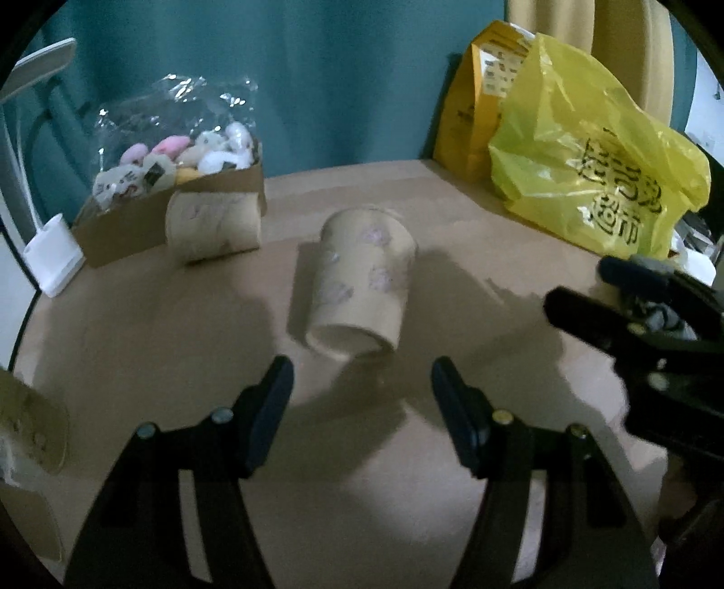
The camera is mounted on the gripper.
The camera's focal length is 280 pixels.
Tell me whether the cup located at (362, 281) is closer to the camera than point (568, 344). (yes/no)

Yes

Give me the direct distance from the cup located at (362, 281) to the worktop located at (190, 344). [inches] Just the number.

5.5

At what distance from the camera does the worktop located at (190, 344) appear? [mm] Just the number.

177

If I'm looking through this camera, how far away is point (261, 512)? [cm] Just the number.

10.8

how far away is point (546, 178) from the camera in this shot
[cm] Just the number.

25.7

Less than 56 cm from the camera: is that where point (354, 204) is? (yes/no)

Yes

